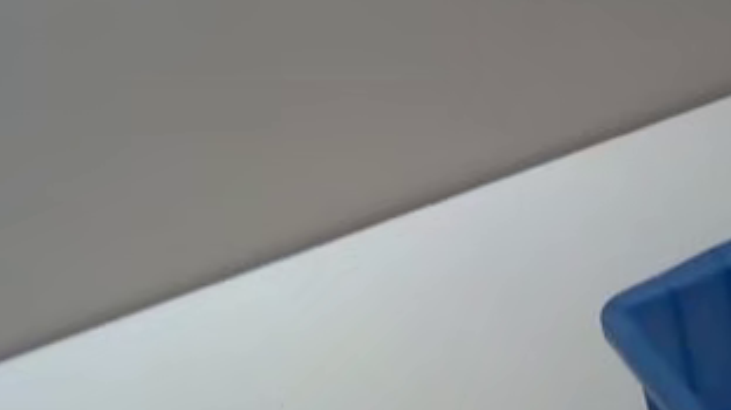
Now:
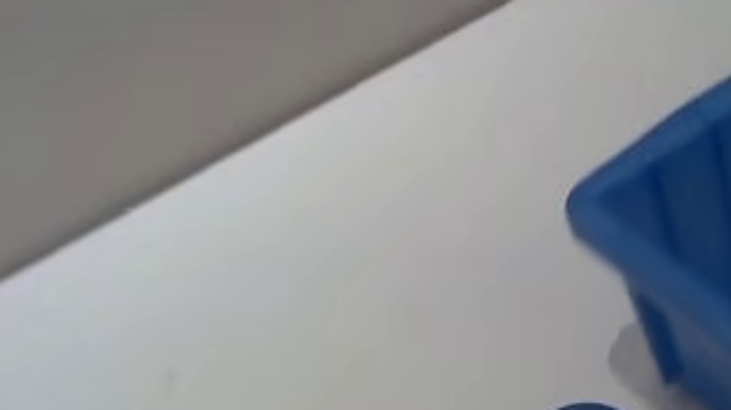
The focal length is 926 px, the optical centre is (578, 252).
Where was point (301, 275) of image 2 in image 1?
[393, 335]
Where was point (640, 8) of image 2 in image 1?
[712, 162]
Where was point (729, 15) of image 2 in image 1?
out of view
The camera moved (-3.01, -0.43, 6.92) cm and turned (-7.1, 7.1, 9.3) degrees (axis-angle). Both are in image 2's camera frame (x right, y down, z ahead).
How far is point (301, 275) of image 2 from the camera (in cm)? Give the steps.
In image 1: (393, 335)
Lens distortion: small
Corrected for the turn = (393, 335) rotated by (7.1, -7.1, -9.3) degrees = (279, 260)
Disparity in x = 279 - 301 = -22 px
Pixels from centre = 279 - 578 = -299 px
Depth = (focal length * move right - pixels from centre * move ahead) / disparity = (926 * (-3.01) - (-299) * 6.92) / (-22) = (-2787.26 - (-2069.08)) / (-22) = -718.18 / (-22) = 32.6 cm
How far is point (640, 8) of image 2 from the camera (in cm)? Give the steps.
In image 1: (712, 162)
Lens distortion: small
Corrected for the turn = (712, 162) rotated by (7.1, -7.1, -9.3) degrees = (572, 34)
Disparity in x = 572 - 640 = -68 px
Pixels from centre = 572 - 578 = -6 px
Depth = (focal length * move right - pixels from centre * move ahead) / disparity = (926 * (-3.01) - (-6) * 6.92) / (-68) = (-2787.26 - (-41.52)) / (-68) = -2745.74 / (-68) = 40.4 cm
